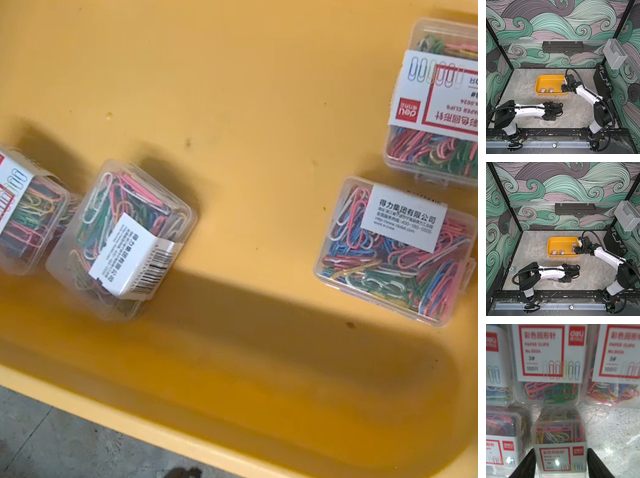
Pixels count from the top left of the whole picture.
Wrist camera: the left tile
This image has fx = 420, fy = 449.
- Are the camera and pixel [330, 162] separated by more than 100 mm? Return a boolean.
- True
- For this image, determine the depth of pixel [309, 392].
- Roughly 208 mm.
- Looking at this photo, what's the depth of the yellow storage box at [190, 52]?
- Roughly 267 mm.
- From where this photo was taken, how far away is pixel [171, 205]?
- Roughly 239 mm.
